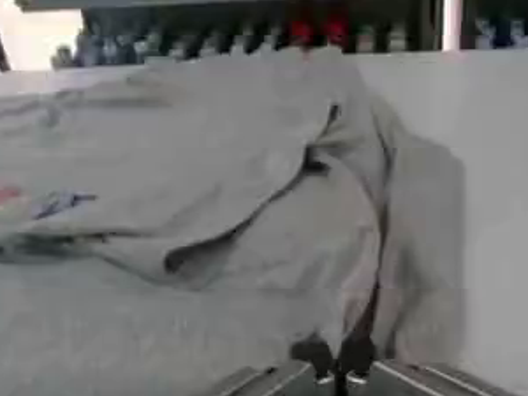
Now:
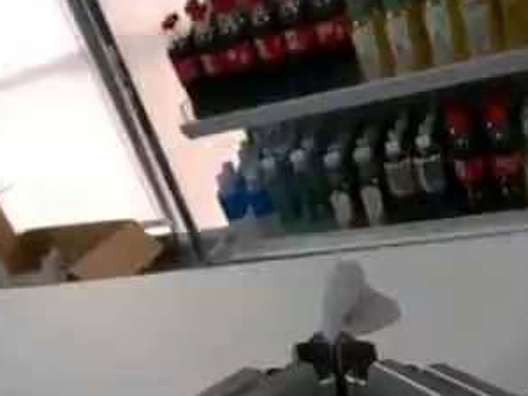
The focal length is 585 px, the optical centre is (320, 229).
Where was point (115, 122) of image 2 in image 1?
out of view
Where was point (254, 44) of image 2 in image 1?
out of view
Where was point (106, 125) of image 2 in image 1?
out of view
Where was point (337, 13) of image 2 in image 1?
out of view
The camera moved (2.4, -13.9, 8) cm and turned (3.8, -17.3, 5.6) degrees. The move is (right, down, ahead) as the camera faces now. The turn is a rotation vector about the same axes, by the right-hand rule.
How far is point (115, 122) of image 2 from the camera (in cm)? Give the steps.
Match in image 1: out of view, so can't triangulate
Depth by eye ≈ 226.6 cm
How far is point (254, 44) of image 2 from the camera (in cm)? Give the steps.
Match in image 1: out of view, so can't triangulate
Depth by eye ≈ 124.2 cm
